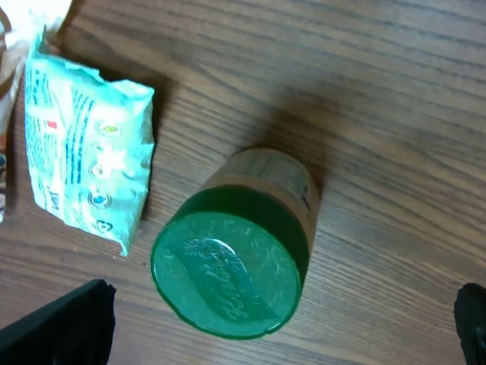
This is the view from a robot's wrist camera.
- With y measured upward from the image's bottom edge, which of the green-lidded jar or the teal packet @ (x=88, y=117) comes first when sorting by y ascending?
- the green-lidded jar
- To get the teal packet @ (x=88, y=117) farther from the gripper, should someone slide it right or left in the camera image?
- left
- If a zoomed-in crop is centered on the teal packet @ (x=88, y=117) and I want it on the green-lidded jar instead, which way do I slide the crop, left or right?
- right
